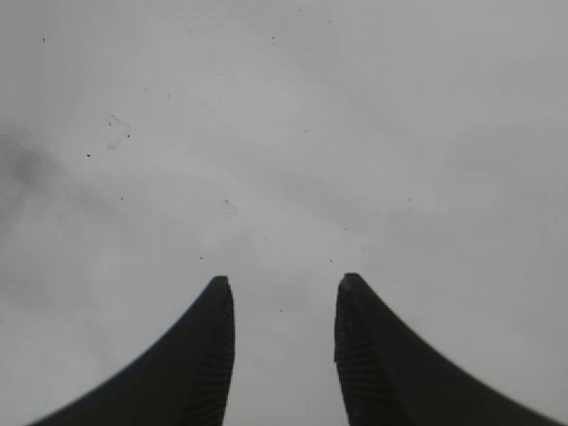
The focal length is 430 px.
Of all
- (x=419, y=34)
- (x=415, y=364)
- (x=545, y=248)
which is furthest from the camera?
(x=545, y=248)

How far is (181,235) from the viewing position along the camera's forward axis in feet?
0.98

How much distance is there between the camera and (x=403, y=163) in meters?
0.27

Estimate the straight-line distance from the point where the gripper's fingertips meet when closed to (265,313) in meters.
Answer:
0.20

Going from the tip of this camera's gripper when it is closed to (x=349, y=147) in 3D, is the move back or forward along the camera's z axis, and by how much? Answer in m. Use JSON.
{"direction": "forward", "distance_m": 0.152}

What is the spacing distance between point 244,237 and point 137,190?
79 mm

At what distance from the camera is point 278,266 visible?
297mm

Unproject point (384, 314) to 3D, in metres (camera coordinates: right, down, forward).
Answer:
(0.021, 0.025, 0.094)

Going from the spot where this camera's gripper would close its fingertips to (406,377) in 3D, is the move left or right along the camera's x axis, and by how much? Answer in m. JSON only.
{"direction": "right", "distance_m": 0.021}

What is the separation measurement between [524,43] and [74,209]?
0.30m

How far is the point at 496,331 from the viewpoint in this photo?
29.5 centimetres

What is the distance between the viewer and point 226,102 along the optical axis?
27.3 cm

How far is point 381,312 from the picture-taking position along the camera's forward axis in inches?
3.71

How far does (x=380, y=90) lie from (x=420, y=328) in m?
0.16

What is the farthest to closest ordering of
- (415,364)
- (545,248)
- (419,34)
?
(545,248), (419,34), (415,364)

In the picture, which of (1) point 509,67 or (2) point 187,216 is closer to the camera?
(1) point 509,67

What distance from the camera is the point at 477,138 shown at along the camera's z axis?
265 mm

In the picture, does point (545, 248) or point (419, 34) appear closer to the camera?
point (419, 34)

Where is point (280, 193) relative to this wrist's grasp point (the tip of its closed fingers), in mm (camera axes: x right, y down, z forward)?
(-2, -28, 163)

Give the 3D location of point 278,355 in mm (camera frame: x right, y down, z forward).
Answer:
(-6, 114, 315)

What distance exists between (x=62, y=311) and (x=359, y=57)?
27.5 centimetres

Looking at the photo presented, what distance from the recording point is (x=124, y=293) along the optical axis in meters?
0.31

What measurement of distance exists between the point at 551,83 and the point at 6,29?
331 mm

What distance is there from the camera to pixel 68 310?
12.70 inches

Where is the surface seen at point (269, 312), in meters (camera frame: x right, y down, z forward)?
(-0.012, 0.082, 0.307)

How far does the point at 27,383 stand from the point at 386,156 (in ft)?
1.07

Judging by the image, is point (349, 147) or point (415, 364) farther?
point (349, 147)
